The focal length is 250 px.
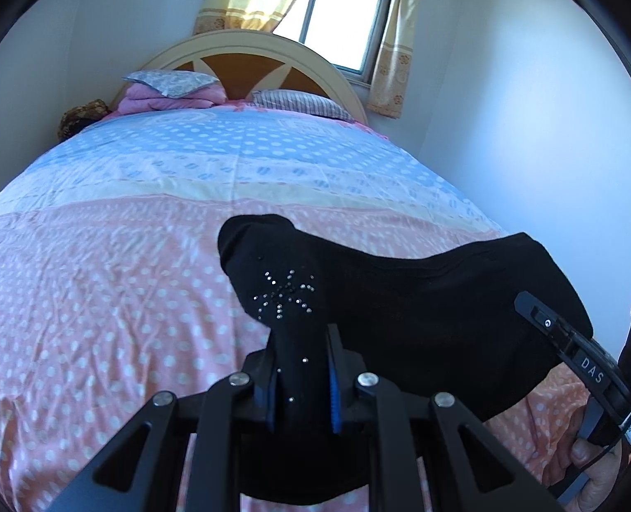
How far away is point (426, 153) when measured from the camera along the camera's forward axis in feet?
6.624

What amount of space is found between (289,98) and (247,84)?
1.241ft

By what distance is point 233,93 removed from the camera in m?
1.403

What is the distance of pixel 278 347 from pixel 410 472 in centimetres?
7.9

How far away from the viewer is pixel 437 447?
49 mm

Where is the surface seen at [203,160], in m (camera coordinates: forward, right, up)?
(0.475, -0.236, 0.207)

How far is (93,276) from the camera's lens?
19.4 cm

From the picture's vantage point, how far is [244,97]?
1444 millimetres

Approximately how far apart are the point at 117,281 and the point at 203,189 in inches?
8.55

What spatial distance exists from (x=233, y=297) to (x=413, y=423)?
0.633 ft

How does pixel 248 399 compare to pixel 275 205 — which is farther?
pixel 275 205

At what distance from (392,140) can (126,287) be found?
7.226 ft

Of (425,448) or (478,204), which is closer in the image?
(425,448)

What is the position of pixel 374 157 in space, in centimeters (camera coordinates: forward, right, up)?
(80.8, 20.4, 33.9)

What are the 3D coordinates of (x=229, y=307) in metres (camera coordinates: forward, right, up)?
(0.213, -0.076, -0.046)

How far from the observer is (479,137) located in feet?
4.750

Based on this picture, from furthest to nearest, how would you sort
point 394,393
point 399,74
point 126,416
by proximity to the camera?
point 399,74, point 126,416, point 394,393

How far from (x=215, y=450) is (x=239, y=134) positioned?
80.3cm

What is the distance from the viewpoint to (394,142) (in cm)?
196.5

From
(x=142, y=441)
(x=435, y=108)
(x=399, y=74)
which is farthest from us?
(x=435, y=108)

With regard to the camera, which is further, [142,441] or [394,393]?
[394,393]

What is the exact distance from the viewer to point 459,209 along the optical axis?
61.1cm

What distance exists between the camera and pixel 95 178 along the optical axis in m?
0.338
